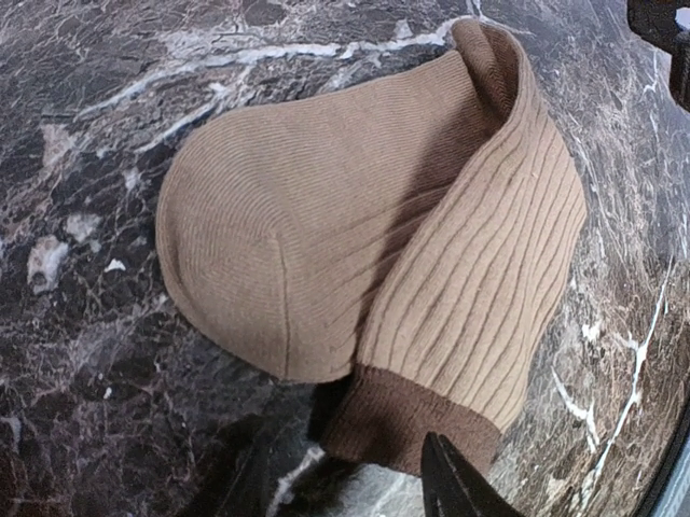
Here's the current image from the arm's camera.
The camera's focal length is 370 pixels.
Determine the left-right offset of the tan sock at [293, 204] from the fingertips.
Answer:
0.5 inches to the left.
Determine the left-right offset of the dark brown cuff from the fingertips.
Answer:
0.4 inches to the right.
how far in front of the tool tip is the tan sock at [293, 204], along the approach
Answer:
1.4 inches.
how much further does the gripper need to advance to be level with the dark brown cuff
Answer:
0.4 inches.
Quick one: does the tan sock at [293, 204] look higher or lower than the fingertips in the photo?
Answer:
Higher.
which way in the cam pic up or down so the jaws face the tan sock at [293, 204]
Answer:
Up.
